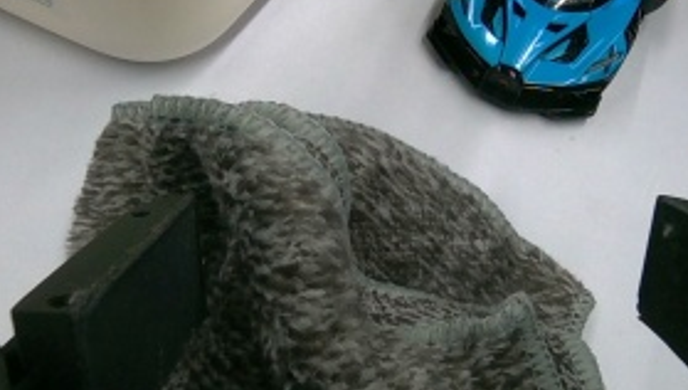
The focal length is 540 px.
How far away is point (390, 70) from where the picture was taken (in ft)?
0.641

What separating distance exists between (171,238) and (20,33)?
155 mm

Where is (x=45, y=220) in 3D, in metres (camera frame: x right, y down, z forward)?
(-0.088, 0.008, 0.162)

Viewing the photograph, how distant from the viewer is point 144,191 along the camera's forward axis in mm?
137

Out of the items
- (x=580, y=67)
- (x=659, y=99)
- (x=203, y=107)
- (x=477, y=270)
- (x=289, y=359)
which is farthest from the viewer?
(x=659, y=99)

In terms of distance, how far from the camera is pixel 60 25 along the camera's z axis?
17.3cm

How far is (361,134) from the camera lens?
0.145 meters

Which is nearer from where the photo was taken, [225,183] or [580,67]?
[225,183]

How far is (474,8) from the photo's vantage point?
0.185 metres

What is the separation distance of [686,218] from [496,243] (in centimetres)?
7.0

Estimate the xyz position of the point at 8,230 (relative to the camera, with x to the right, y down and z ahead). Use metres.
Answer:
(-0.097, 0.010, 0.160)

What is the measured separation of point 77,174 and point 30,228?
2.0 cm

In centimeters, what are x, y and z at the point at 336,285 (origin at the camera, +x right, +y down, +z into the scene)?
(-0.1, 1.5, 8.8)

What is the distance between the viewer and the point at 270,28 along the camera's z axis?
0.659ft

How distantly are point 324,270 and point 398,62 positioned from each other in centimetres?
12.8

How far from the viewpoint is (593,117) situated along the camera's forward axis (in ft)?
0.628

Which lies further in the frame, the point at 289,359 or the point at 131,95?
the point at 131,95

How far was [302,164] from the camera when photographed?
97mm

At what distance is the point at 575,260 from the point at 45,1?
0.588 feet

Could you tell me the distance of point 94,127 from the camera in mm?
178

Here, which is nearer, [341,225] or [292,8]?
[341,225]

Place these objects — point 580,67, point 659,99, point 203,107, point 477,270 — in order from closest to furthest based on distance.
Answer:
point 203,107 → point 477,270 → point 580,67 → point 659,99

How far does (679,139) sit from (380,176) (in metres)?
0.126
